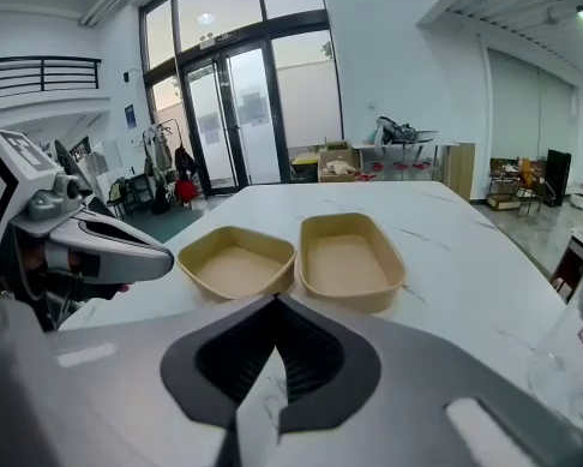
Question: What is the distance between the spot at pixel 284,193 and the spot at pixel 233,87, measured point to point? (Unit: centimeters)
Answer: Approximately 281.2 cm.

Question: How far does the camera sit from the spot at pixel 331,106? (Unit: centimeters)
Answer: Approximately 218.2 cm.

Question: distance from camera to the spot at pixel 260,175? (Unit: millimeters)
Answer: Approximately 2939 mm.

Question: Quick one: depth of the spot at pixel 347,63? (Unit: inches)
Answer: Approximately 66.2 in.

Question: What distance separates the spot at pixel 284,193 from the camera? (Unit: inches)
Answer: Approximately 21.6 in.

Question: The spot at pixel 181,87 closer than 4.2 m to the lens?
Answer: Yes.

